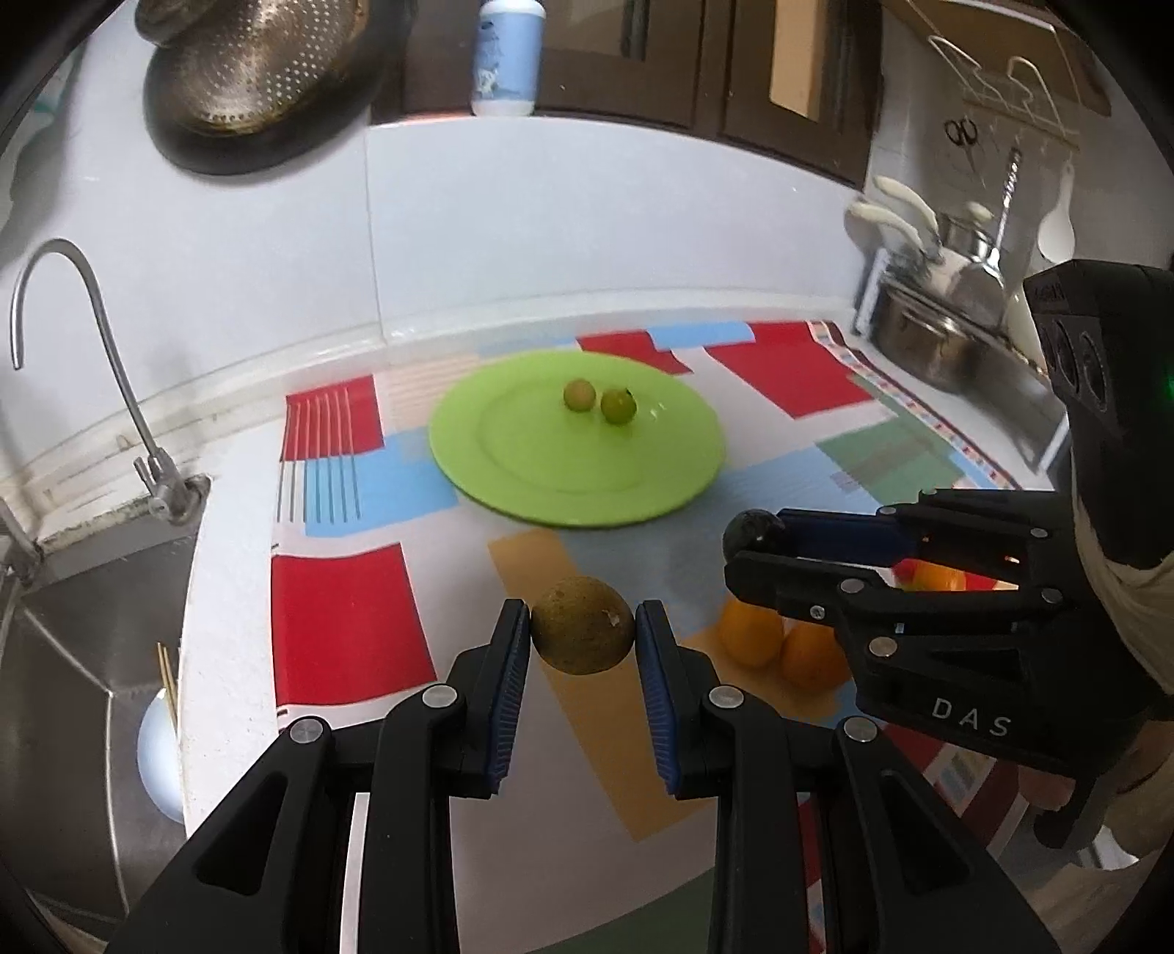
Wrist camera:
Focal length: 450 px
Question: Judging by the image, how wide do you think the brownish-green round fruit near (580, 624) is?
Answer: 26 mm

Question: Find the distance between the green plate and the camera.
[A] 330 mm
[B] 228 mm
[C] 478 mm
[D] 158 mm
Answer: A

